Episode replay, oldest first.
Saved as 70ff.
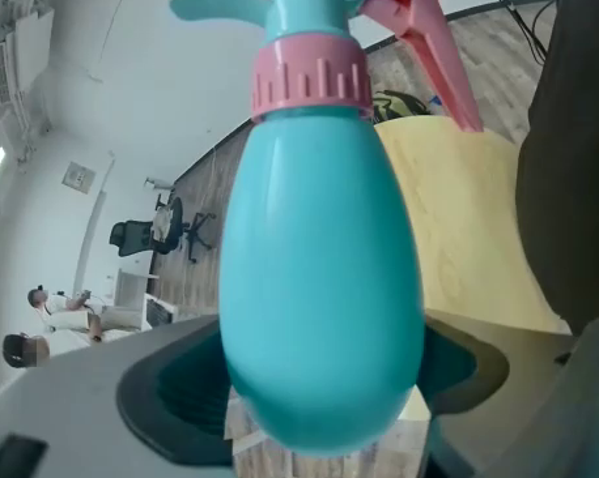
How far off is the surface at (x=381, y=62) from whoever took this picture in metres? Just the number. 1.43
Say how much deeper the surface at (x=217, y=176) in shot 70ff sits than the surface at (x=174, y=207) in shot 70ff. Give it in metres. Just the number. 0.64
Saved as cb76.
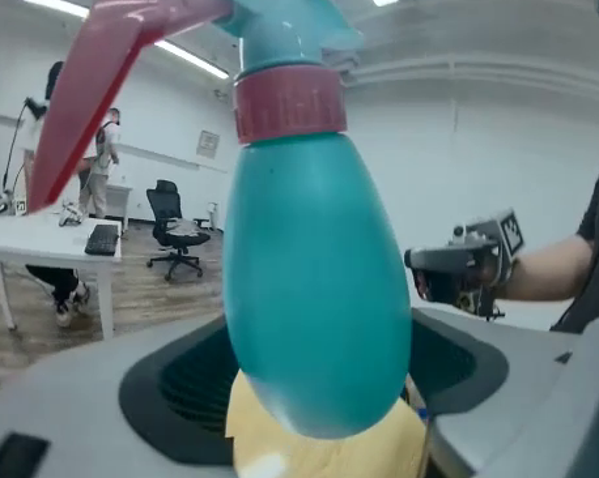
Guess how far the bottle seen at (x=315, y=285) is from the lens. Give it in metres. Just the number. 0.05
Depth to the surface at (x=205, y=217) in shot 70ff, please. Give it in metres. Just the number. 2.61
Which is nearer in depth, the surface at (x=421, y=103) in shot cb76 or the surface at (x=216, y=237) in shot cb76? surface at (x=421, y=103) in shot cb76
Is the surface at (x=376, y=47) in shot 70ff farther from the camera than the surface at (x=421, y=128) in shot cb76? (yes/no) No
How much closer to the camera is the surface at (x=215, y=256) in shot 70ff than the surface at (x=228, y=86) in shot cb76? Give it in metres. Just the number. 1.41
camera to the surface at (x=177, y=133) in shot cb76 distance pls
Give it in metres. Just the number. 3.89
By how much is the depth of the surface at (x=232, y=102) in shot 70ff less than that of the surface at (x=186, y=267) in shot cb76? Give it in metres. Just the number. 0.38
